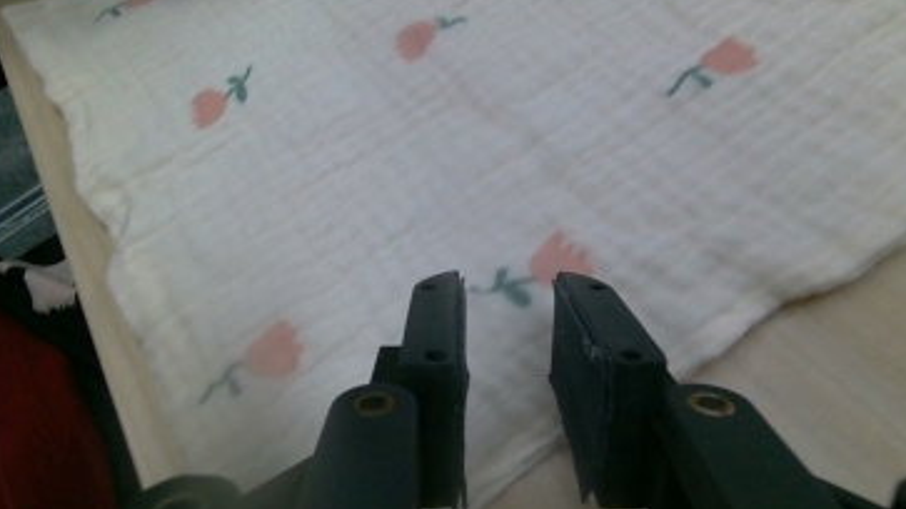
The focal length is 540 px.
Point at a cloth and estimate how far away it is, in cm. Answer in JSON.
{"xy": [433, 148], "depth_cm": 17.2}
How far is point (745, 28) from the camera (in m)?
0.168
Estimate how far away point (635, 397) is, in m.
0.072
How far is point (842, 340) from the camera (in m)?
0.115
